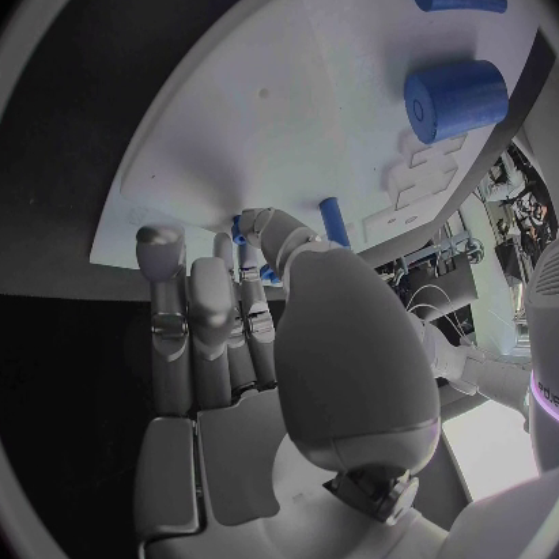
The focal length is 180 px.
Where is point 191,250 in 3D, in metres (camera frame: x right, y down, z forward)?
(-0.087, -0.022, 0.167)

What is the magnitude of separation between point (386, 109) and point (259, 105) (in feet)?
0.258

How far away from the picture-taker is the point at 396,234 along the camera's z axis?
1.011 feet

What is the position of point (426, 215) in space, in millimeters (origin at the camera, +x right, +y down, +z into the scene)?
(255, -91, 248)

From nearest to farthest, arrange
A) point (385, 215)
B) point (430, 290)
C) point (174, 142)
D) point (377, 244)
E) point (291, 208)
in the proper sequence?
point (174, 142)
point (291, 208)
point (385, 215)
point (377, 244)
point (430, 290)

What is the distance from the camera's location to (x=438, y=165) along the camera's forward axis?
4.23 inches

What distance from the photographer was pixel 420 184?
126 mm

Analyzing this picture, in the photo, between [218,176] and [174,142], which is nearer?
[174,142]

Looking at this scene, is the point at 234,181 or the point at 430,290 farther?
the point at 430,290

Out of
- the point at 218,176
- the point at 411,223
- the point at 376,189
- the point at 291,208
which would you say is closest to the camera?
the point at 218,176

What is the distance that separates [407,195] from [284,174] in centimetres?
12.1

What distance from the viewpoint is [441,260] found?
1147 mm

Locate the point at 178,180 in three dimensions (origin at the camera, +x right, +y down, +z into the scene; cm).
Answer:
(-4.8, -3.8, 7.5)

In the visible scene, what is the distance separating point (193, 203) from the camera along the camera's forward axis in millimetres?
93

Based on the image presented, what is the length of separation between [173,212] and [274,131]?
66 mm

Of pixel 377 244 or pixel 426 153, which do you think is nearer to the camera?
pixel 426 153

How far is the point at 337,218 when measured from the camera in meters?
0.129

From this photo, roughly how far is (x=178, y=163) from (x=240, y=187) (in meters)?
0.036

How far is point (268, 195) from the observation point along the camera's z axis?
11.1 cm

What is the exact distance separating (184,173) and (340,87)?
0.266 feet

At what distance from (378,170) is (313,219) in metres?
0.068

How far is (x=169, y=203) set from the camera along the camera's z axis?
0.085 metres

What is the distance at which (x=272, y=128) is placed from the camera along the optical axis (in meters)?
0.069
